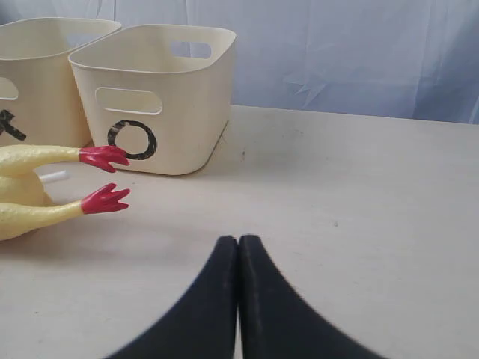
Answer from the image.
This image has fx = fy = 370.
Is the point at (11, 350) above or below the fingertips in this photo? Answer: The point at (11, 350) appears below the fingertips in the photo.
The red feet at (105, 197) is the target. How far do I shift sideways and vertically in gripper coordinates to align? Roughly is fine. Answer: The gripper should go 12 cm to the left and 7 cm down.
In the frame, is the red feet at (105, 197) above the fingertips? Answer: Yes.
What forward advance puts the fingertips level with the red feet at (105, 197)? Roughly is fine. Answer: Estimated 20 cm.
